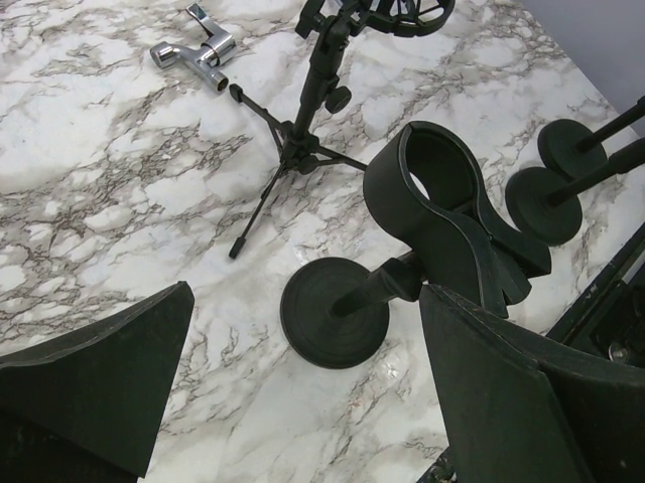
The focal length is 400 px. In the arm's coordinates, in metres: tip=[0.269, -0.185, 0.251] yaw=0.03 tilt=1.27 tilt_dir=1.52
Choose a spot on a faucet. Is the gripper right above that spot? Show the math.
Faucet: pixel (218, 49)
Going straight down, the gripper lands at: (251, 361)
Offset right in the picture ~ -0.063 m
Offset up in the picture ~ 0.325 m
Picture right, in the arm's axes = (cos(yaw), sin(yaw)) = (cos(0.03), sin(0.03)) = (1.000, 0.030)
Picture up, in the arm's axes = (-sin(yaw), cos(yaw)) = (-0.030, 1.000)
Move = offset right * picture right + offset up * picture up = -0.063 * (1.000, 0.030) + 0.325 * (-0.030, 1.000) = (-0.073, 0.323) m
Goal = tip + move = (0.269, -0.185) + (-0.073, 0.323) = (0.196, 0.138) m
Distance to move = sqrt((-0.073)**2 + 0.323**2) = 0.331 m
Lined up (within 0.02 m)? 0.331 >= 0.02, so no
